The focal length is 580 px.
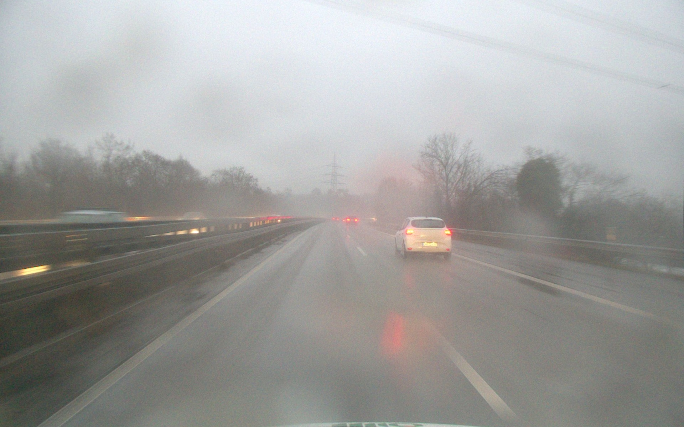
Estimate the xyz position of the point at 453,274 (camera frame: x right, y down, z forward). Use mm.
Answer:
(3560, 2066, 19296)

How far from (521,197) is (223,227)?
77.5 ft

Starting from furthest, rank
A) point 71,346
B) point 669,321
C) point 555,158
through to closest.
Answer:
1. point 555,158
2. point 669,321
3. point 71,346

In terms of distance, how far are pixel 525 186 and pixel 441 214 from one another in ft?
63.4

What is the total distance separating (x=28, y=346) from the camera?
585 cm

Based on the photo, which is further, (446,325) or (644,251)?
(644,251)

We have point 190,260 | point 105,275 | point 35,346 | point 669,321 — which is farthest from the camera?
point 190,260

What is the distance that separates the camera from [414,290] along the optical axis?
1917 cm

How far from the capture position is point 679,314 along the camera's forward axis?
29.9 feet

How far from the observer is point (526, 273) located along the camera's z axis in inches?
620

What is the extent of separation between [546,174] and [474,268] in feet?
62.6

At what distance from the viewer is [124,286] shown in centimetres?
932

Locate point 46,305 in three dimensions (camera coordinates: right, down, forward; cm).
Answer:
(-379, 115, 723)

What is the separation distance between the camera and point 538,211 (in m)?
36.2

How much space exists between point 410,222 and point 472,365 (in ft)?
45.1

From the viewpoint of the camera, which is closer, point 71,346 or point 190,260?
point 71,346

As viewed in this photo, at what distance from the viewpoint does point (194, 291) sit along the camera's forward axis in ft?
37.1

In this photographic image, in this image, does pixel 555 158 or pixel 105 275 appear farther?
pixel 555 158

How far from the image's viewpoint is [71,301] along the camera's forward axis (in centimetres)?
768

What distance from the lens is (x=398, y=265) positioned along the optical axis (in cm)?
1935

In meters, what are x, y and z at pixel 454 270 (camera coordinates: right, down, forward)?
(3.58, 1.94, 19.34)

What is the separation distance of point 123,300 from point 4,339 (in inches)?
113

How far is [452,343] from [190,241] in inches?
386
